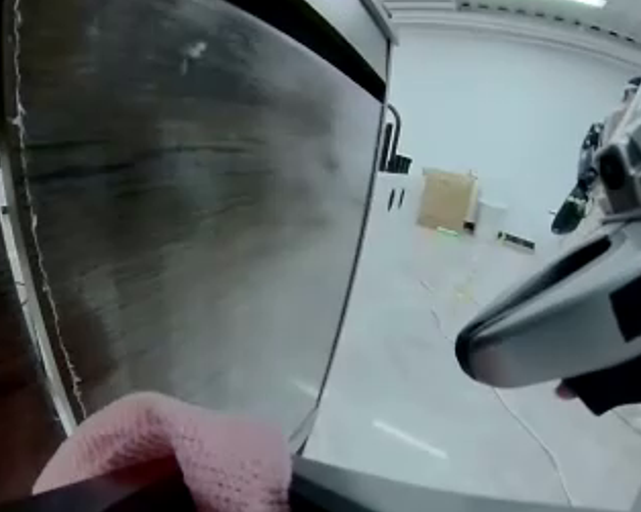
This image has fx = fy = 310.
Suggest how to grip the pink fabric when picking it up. Pinch a fold gently
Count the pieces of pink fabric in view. There is one piece of pink fabric.
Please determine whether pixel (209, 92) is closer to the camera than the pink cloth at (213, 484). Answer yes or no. no
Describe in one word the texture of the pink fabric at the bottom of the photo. Bumpy
